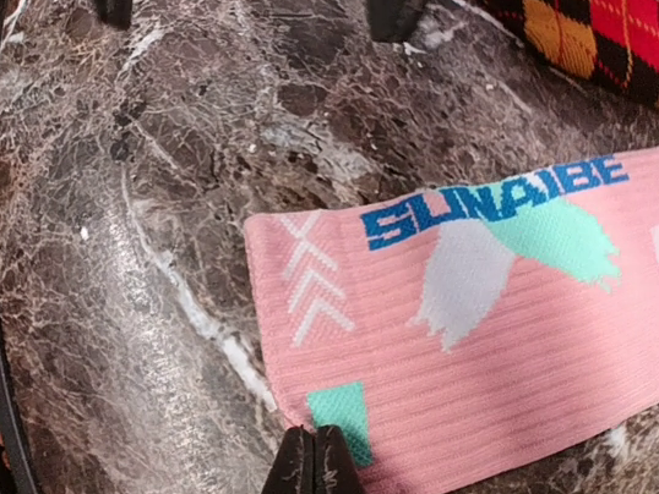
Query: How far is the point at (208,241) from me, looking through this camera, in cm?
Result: 12.3 cm.
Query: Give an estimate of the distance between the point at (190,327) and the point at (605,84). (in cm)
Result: 18.5 cm.
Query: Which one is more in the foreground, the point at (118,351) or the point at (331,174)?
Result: The point at (118,351).
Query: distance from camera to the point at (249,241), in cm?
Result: 12.0 cm.
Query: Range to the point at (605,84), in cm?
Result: 14.4 cm.
